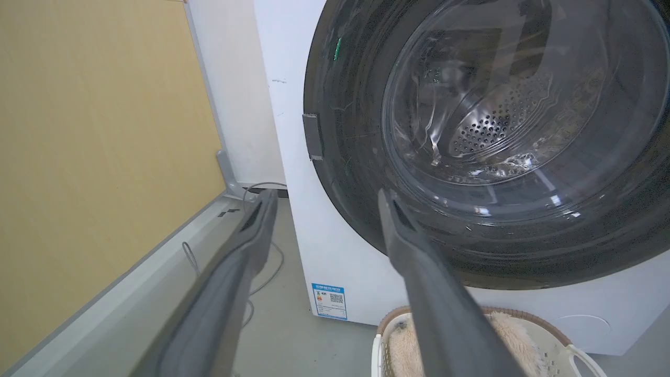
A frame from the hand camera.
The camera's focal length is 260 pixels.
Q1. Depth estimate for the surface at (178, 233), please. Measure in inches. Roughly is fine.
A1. roughly 35in

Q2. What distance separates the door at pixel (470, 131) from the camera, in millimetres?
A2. roughly 364mm

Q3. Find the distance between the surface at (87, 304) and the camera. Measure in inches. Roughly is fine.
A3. roughly 24in

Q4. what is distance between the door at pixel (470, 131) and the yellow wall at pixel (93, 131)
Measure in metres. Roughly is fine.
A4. roughly 0.81m

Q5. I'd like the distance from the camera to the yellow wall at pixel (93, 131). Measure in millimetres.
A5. roughly 595mm

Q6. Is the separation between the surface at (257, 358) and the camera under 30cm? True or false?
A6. false

